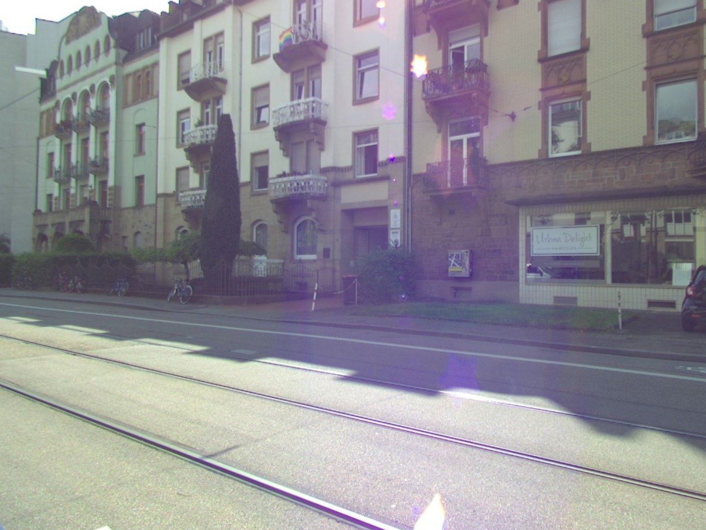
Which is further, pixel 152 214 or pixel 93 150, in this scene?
pixel 93 150

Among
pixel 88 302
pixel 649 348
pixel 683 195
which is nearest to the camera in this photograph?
pixel 649 348

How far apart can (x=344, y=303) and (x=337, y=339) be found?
375 inches

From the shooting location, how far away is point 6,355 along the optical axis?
31.2ft

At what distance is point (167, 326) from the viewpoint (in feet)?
47.8

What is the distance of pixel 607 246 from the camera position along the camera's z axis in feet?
65.3

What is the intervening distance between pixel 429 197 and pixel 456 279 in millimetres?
3243

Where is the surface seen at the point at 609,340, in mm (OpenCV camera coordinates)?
(5498, 1583, 11080)

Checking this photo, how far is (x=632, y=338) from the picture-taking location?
11022 millimetres

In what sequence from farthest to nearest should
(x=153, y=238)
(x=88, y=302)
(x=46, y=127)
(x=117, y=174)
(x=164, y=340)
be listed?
(x=46, y=127) > (x=117, y=174) > (x=153, y=238) > (x=88, y=302) > (x=164, y=340)

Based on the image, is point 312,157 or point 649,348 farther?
point 312,157

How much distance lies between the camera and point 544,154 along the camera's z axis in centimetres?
1813

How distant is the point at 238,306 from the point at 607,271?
14126mm

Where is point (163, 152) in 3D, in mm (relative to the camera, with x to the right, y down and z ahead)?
(-11855, -6878, 34423)

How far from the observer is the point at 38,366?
8408mm

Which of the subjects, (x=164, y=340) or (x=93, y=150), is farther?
(x=93, y=150)

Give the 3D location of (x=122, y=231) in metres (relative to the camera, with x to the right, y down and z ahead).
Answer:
(-15.85, -2.29, 38.15)

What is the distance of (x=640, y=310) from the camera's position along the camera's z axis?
16003 millimetres

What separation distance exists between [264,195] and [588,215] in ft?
54.5

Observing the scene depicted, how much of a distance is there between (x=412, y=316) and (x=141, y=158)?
28.1 m

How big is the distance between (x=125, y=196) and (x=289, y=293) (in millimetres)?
18253

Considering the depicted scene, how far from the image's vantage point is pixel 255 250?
23.9m

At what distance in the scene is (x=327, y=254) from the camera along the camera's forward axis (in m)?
24.6
